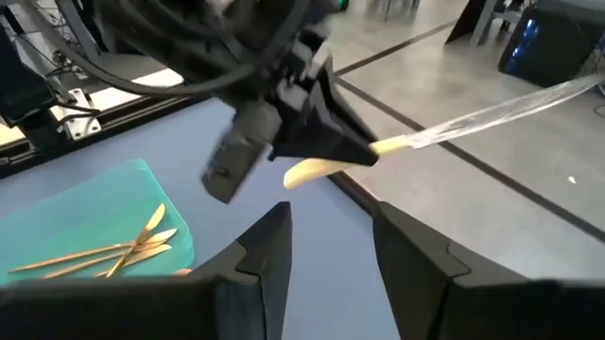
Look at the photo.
[request] If the frame were rotated by one half-turn, where would the gold utensil seen at x=154, y=221 sit relative to the handle seen at x=314, y=168, right or left?
[reply] right
[request] Sweeping a vertical line from the image's left edge toward its right, would it reach the gold utensil seen at x=154, y=221 before the handle seen at x=314, y=168?
[reply] yes
[request] If the gold utensil seen at x=154, y=221 were picked up and set down right beside the handle seen at x=314, y=168, would it have moved mostly toward the camera or away from the camera?
[reply] toward the camera
[request] Tearing strips off a print of this image starting at its bottom, which of the handle seen at x=314, y=168 or the gold utensil seen at x=154, y=221 is torn away first?
[reply] the gold utensil
